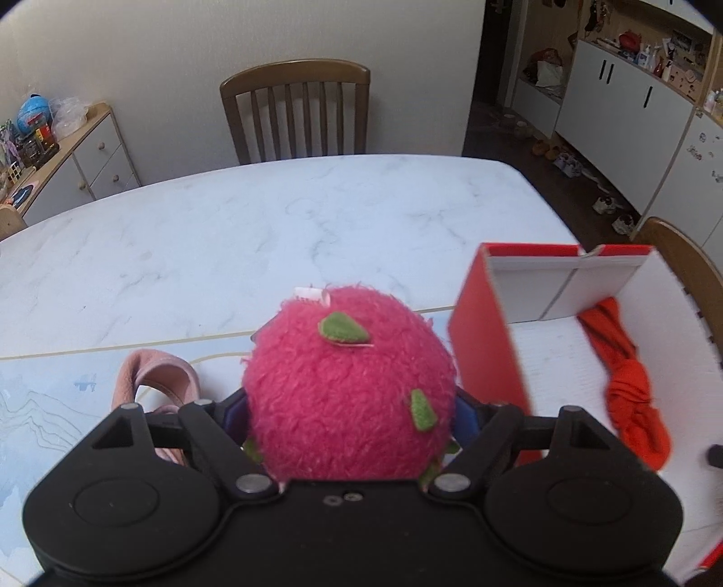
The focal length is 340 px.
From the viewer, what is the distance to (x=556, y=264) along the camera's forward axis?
22.3 cm

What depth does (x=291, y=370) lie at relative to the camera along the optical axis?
4.34 inches

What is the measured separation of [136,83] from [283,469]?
115.9 cm

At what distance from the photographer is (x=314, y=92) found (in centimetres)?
84.8

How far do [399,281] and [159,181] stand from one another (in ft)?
3.62

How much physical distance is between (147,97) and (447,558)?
3.935ft

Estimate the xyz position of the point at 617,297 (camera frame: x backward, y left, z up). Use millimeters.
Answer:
(-265, -262, 9)

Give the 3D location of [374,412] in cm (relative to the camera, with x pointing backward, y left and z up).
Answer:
(-10.2, -0.5, -3.3)

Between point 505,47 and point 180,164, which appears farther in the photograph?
point 505,47

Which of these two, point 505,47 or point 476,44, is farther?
point 505,47

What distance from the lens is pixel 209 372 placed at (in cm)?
26.2

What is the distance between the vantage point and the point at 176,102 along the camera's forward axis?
796mm

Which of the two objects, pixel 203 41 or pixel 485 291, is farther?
pixel 203 41

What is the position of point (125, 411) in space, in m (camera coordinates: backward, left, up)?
(-0.077, 0.068, -0.031)

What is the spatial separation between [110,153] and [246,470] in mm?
1142

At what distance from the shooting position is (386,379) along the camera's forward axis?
0.11 meters

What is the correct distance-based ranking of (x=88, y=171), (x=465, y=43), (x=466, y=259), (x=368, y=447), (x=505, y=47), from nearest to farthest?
(x=368, y=447)
(x=466, y=259)
(x=88, y=171)
(x=465, y=43)
(x=505, y=47)

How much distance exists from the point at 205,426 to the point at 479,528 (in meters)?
0.07

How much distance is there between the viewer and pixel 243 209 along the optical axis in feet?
1.26

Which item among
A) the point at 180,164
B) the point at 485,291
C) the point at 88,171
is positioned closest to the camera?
the point at 485,291

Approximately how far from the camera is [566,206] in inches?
61.66

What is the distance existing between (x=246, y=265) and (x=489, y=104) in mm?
2789

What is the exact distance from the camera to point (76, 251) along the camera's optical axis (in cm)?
35.4
